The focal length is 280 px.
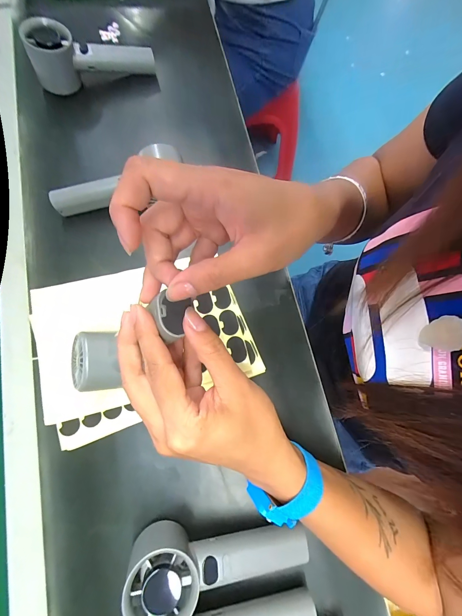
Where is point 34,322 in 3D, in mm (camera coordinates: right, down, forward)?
(-218, 17, 304)

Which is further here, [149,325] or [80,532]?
[80,532]

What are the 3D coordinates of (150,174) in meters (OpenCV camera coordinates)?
(-0.039, -0.064, 0.133)

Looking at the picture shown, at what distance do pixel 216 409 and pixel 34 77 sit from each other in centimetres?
49.7

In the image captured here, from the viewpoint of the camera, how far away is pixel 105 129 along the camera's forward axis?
1.466 ft

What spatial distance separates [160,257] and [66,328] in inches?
7.83

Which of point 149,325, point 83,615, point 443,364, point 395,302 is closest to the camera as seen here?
point 149,325

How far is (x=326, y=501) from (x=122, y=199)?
233 mm

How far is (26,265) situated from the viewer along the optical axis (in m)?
0.321

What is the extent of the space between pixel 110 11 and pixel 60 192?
0.359 metres

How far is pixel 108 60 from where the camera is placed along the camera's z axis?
379 millimetres

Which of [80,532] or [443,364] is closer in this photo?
[443,364]

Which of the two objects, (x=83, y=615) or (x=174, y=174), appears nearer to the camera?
(x=174, y=174)

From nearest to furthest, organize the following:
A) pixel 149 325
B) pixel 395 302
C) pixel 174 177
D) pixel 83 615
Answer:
pixel 174 177 → pixel 149 325 → pixel 395 302 → pixel 83 615

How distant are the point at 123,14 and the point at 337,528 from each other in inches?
28.06

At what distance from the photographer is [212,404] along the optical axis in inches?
6.57

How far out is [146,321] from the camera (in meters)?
0.167

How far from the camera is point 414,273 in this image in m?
0.205

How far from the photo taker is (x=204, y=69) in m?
0.433

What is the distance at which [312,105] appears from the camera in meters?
1.007

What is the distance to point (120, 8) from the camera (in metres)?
0.443

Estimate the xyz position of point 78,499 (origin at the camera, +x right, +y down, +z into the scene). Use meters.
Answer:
(-0.149, 0.188, 0.264)

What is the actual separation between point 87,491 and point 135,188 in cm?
29.2
